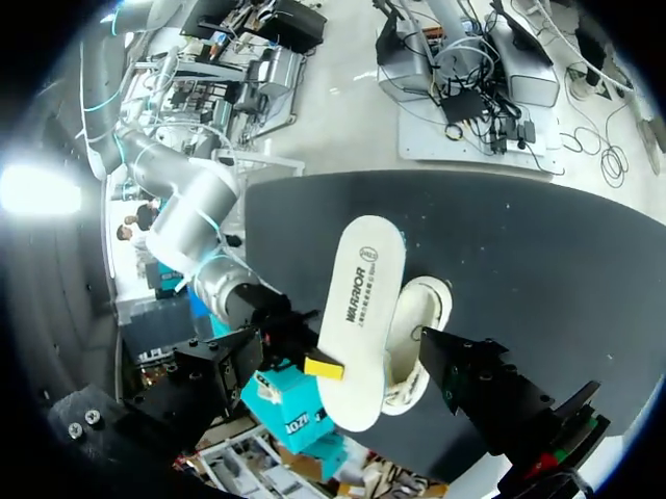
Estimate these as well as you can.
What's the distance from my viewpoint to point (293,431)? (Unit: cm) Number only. 37.9
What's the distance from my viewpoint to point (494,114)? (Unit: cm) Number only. 59.8
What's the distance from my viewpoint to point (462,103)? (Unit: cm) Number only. 67.0
